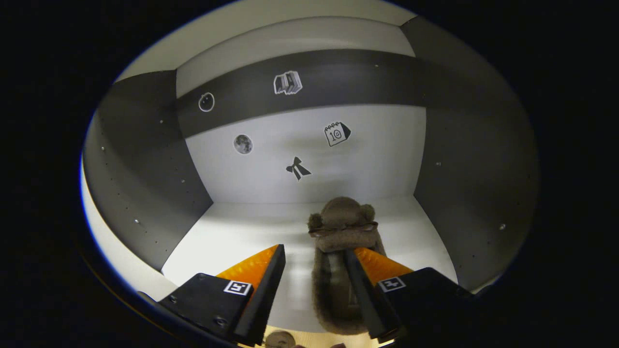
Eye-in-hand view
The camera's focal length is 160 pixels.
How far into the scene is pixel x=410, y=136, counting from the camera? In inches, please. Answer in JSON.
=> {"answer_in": 9}
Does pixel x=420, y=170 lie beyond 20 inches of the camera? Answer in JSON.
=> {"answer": false}
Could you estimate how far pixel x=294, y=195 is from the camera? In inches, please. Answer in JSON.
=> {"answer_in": 12}
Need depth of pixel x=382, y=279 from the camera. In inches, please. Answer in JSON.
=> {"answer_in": 3}
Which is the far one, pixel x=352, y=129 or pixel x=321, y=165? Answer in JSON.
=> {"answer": "pixel x=321, y=165"}
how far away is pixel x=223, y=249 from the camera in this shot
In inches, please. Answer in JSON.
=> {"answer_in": 9}
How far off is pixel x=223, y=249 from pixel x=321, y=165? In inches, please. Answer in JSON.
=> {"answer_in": 10}
